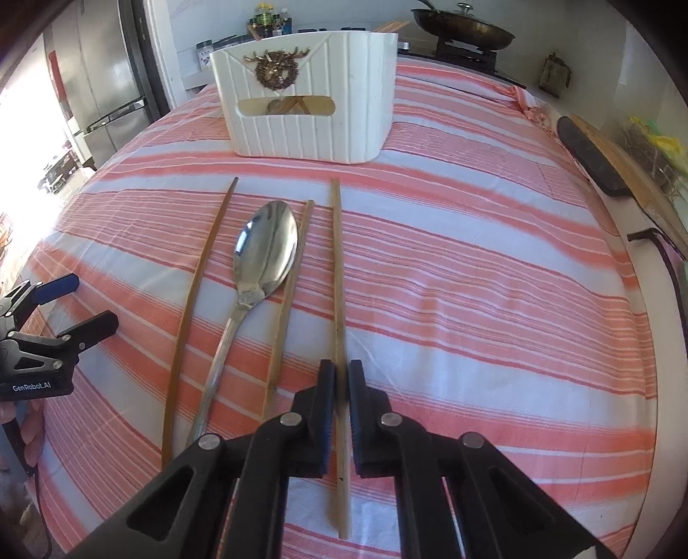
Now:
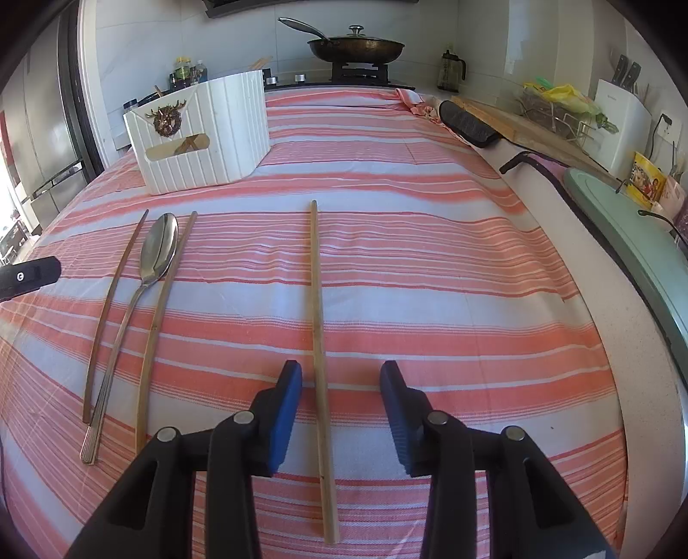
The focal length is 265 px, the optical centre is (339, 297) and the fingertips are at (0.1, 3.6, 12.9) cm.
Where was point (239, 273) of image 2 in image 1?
[389, 322]
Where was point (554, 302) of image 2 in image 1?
[640, 405]
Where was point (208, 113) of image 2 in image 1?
[340, 73]
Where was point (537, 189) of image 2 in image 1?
[653, 272]
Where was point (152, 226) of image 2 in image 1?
[253, 213]
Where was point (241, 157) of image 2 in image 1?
[370, 135]
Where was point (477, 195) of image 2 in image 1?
[607, 262]
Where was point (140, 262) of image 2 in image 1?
[236, 263]
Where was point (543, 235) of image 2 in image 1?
[647, 324]
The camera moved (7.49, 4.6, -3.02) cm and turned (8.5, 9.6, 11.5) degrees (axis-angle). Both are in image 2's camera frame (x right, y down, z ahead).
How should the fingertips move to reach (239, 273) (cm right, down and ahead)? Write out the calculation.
Match in image 1: (389, 322)
Lens distortion: small
Without the rotation = (389, 322) rotated by (-8.5, -9.6, -11.5) degrees = (353, 355)
Disparity in x = 353 - 239 = 114 px
Pixels from centre = 353 - 339 = 14 px
Depth = (focal length * move right - pixels from centre * move ahead) / disparity = (265 * 7.49 - 14 * (-3.02)) / 114 = (1984.85 - (-42.28)) / 114 = 2027.13 / 114 = 17.8 cm
Right of the camera: about -7.1 cm
Down from the camera: about -1.7 cm
From the fingertips = (right, down, depth) - fingertips = (-7.1, -1.7, 17.8) - (0.1, 3.6, 12.9) = (-7.2, -5.3, 4.9) cm
Between the fingers? no
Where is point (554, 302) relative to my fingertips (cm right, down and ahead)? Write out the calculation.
Match in image 1: (640, 405)
Lens distortion: too large to triangulate
Depth by eye: about 13.8 cm
Right of the camera: about 14.8 cm
Down from the camera: about 0.4 cm
From the fingertips = (right, down, depth) - fingertips = (14.8, 0.4, 13.8) - (0.1, 3.6, 12.9) = (14.7, -3.2, 0.9) cm
Between the fingers? no
